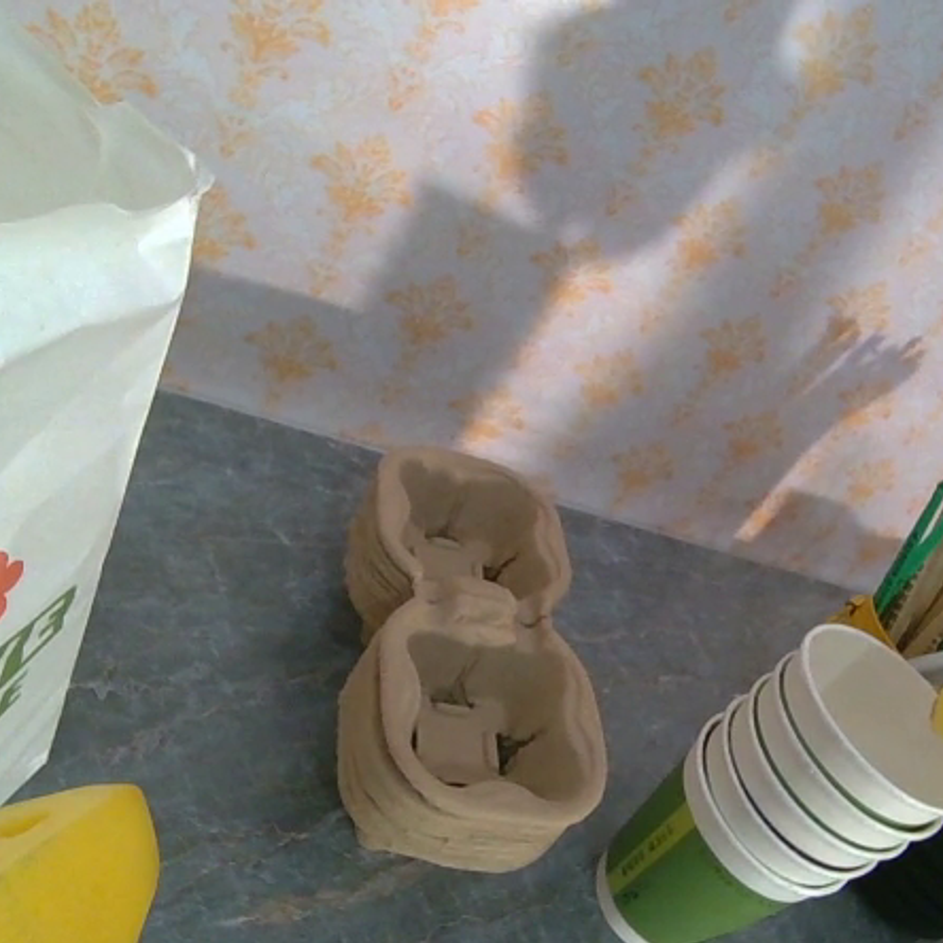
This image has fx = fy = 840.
> Tool tip moves 0.09 m along its heading. Still short of the paper cup at <856, 701> afterwards?
Yes.
> fingertips to the bag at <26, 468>, forward component along the approach axis only? Round it.
Around 0.10 m.
> Is the bag positioned to the left or right of the gripper in this frame?
Left.
> Which way is the paper cup at <856, 701> from the fingertips, left or right, and how far? Round it.
0.12 m right.
